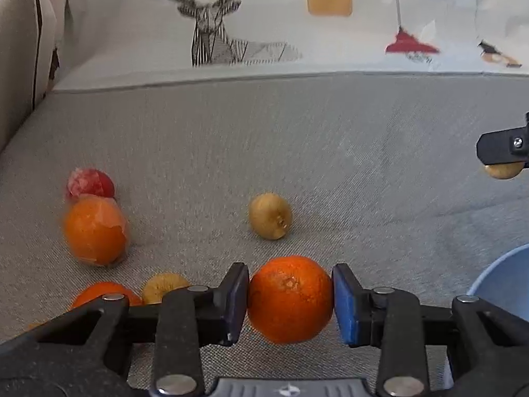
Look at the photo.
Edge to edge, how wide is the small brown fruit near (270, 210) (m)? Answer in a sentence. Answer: Edge to edge, the small brown fruit near (270, 210) spans 0.025 m.
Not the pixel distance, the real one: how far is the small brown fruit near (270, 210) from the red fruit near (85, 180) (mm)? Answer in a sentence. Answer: The distance of the small brown fruit near (270, 210) from the red fruit near (85, 180) is about 119 mm.
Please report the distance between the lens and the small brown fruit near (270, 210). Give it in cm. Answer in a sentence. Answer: Measured from the camera, the small brown fruit near (270, 210) is 22.2 cm away.
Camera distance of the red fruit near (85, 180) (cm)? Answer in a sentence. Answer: The distance between the lens and the red fruit near (85, 180) is 21.9 cm.
